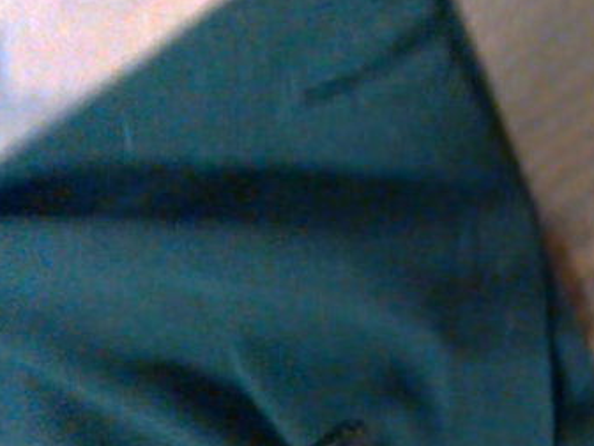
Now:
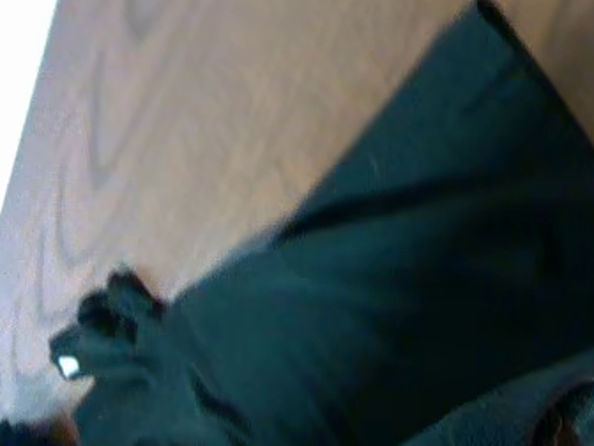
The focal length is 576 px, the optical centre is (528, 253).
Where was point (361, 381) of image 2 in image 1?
out of view
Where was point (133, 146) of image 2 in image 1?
out of view
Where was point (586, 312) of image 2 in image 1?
out of view
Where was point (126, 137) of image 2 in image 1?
out of view
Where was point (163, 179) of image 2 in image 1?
out of view
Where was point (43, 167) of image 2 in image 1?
out of view
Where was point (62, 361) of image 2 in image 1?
out of view
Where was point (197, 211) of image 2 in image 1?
out of view
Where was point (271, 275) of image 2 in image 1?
out of view
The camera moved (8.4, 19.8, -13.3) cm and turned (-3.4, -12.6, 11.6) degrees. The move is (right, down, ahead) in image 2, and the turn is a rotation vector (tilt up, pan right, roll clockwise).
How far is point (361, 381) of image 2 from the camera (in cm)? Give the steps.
Match in image 1: out of view, so can't triangulate
Depth by eye: about 36.9 cm
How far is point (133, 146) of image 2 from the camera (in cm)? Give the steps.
Match in image 1: out of view, so can't triangulate
Depth by eye: about 43.1 cm
